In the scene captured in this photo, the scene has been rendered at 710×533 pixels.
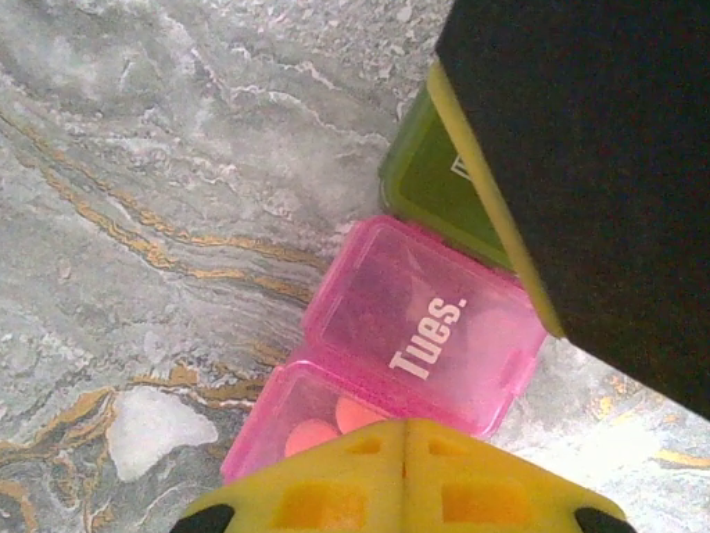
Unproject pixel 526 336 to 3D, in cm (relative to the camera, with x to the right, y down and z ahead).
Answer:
(3.0, 1.2, 9.5)

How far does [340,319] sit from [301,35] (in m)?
0.061

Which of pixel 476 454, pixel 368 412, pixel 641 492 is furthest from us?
pixel 641 492

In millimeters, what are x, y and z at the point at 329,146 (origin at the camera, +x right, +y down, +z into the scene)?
(-5, -25, 115)

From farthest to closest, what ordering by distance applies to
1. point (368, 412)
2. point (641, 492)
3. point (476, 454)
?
point (641, 492)
point (368, 412)
point (476, 454)

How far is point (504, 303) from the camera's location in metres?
0.095

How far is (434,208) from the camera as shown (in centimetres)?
9.2

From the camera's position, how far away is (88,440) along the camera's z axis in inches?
4.54

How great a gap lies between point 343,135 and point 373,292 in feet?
0.125

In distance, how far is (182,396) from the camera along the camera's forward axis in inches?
4.56

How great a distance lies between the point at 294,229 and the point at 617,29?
86 millimetres

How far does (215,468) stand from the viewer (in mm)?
117

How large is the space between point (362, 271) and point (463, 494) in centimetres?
4.2

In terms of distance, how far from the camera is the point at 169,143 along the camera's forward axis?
0.374 ft

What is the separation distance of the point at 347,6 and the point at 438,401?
8.3 cm

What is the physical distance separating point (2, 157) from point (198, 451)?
0.072 meters

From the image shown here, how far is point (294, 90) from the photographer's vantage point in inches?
4.52

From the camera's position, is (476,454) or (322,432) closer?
(476,454)

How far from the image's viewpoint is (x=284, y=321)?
11.6 centimetres

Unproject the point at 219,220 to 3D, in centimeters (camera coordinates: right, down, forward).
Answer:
(-2.8, -1.0, 11.5)

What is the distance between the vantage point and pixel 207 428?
0.116 meters

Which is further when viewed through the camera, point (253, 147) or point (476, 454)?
point (253, 147)
